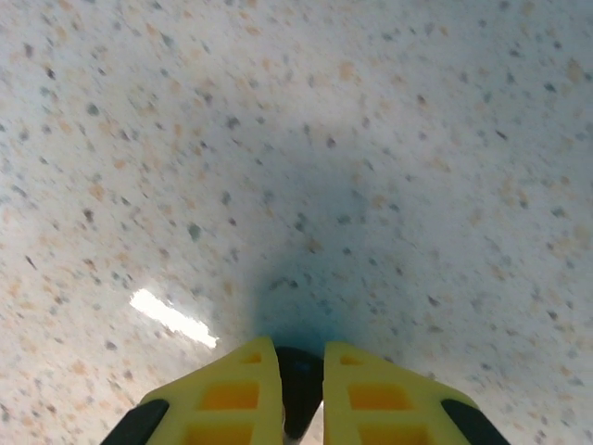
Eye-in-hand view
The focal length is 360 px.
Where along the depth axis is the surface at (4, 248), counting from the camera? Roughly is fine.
Close to 9 cm.
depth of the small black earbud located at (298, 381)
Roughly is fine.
Maybe 9 cm.
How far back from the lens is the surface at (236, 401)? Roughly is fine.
Approximately 7 cm.
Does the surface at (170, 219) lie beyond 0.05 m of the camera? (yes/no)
yes
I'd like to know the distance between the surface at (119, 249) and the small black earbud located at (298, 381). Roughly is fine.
About 6 cm, straight-line.
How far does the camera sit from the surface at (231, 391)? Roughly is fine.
It's roughly 7 cm from the lens.
